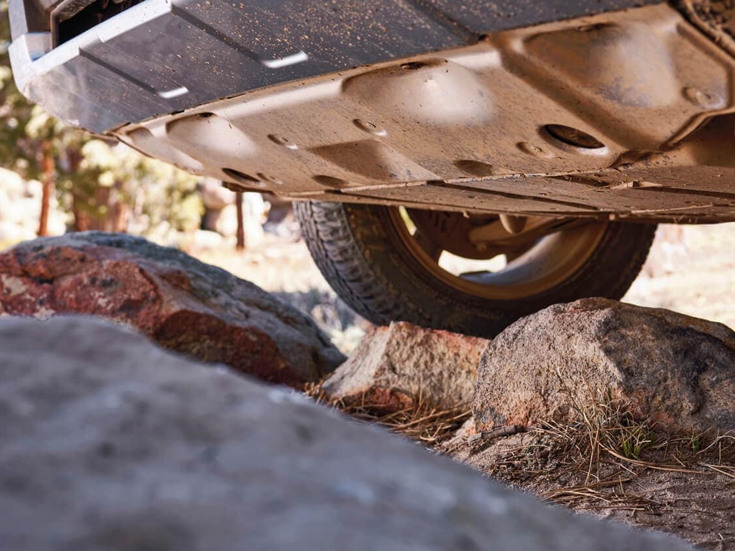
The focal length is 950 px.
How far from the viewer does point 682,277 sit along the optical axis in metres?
10.3

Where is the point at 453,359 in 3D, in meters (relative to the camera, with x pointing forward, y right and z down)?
(3.05, 0.27, 0.27)

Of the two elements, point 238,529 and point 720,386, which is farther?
point 720,386

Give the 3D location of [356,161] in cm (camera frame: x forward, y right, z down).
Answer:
(235, -3, -28)

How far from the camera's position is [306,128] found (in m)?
2.17

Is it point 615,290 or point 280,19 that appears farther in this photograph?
point 615,290

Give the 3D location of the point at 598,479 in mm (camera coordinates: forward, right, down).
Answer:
(2162, 516, 457)

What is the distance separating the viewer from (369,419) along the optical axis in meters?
2.92

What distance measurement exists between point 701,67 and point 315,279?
9608 mm

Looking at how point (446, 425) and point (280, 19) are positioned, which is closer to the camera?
point (280, 19)

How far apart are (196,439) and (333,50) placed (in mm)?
1068

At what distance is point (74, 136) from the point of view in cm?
1586

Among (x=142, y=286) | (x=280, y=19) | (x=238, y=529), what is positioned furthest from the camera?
(x=142, y=286)

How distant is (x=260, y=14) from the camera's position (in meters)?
1.76

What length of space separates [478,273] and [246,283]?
951 mm

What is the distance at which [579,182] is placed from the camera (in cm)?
213

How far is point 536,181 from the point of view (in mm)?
2180

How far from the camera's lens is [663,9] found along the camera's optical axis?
4.35 feet

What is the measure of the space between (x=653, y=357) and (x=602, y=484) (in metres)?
0.41

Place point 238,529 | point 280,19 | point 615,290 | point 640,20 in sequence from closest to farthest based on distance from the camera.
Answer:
point 238,529, point 640,20, point 280,19, point 615,290

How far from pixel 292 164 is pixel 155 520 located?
1.79 metres

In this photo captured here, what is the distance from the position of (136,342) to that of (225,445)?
233 millimetres

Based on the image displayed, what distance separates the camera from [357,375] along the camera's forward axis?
3.06 meters
